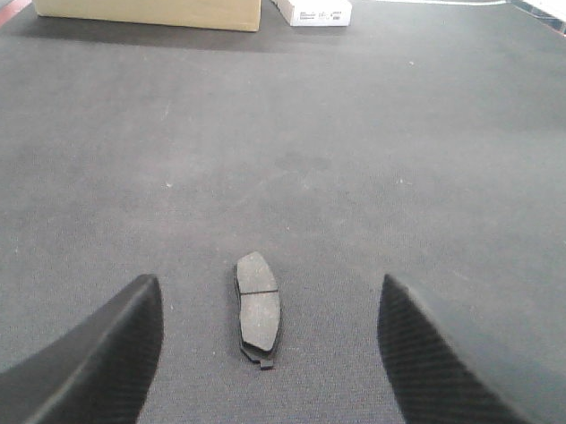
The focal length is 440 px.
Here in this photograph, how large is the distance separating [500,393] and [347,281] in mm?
351

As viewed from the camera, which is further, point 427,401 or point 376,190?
point 376,190

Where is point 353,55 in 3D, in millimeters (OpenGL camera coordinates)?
(142, 317, -883)

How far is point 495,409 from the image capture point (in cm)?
6.9

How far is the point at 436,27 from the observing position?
3.512 ft

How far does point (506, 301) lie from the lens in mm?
418

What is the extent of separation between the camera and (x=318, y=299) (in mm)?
399

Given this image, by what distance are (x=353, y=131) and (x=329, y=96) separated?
0.117 meters

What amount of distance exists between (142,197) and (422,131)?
413 millimetres

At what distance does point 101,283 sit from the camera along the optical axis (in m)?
0.390

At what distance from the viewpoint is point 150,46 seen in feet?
2.718

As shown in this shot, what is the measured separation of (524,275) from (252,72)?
53.8 cm

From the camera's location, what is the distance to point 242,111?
65.7 centimetres

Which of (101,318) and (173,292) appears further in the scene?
(173,292)

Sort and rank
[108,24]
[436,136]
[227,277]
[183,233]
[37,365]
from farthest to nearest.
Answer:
[108,24], [436,136], [183,233], [227,277], [37,365]

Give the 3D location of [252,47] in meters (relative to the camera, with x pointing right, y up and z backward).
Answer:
(-0.059, 0.326, -0.864)

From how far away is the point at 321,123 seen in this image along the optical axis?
2.123 ft

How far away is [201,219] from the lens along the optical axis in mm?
464

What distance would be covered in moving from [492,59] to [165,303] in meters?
0.864

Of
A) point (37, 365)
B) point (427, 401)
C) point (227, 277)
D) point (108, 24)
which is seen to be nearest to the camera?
point (37, 365)

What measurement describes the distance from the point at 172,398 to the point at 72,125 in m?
0.415

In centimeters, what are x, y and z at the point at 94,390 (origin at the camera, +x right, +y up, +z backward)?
(-3.1, -3.0, -7.4)

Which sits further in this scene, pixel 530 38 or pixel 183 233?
pixel 530 38
